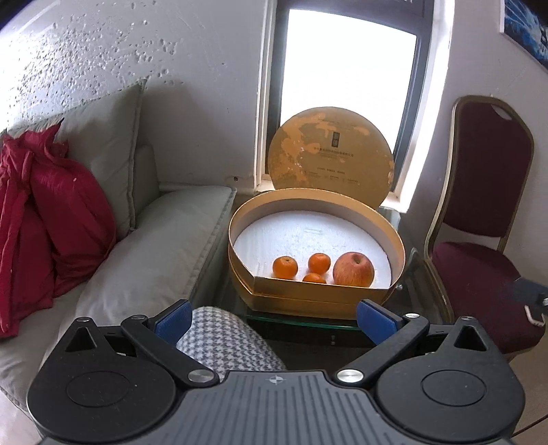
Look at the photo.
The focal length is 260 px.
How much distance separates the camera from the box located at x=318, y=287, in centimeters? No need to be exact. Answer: 39 centimeters
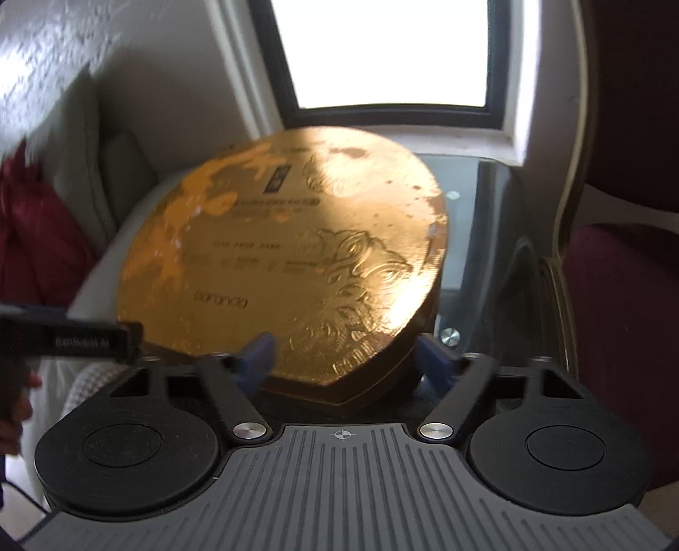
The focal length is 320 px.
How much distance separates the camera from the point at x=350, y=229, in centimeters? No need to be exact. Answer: 27 centimeters
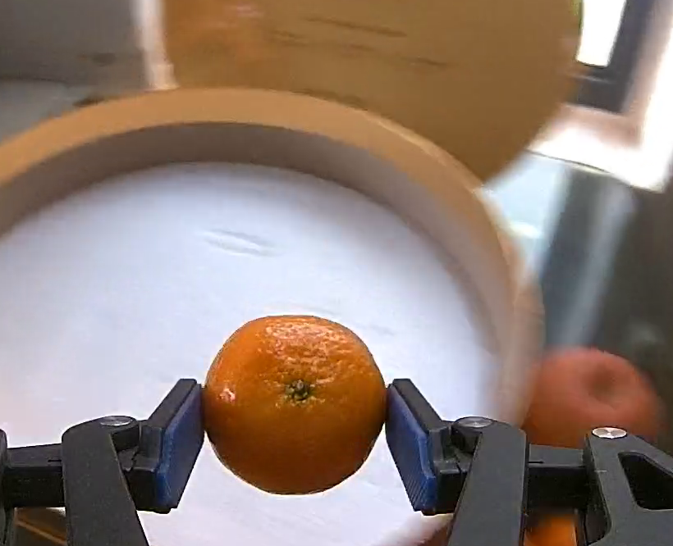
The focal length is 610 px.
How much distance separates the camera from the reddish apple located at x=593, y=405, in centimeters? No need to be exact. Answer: 26 centimeters
